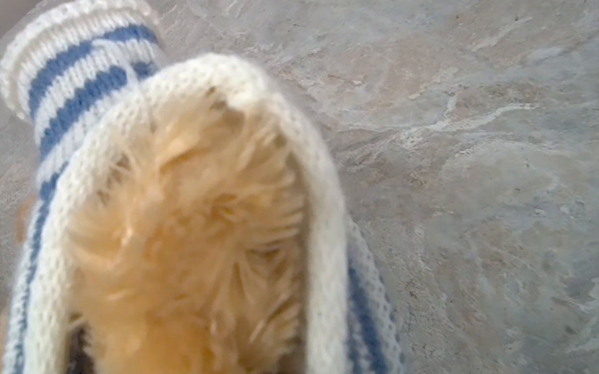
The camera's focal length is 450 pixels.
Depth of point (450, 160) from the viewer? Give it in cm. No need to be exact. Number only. 43
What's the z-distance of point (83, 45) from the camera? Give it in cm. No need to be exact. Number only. 10
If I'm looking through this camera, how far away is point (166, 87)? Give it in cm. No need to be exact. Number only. 8
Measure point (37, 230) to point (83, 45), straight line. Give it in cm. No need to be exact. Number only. 4
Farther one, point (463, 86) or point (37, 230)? point (463, 86)
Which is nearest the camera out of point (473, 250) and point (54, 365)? point (54, 365)
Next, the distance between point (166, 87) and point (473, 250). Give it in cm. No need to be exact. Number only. 34
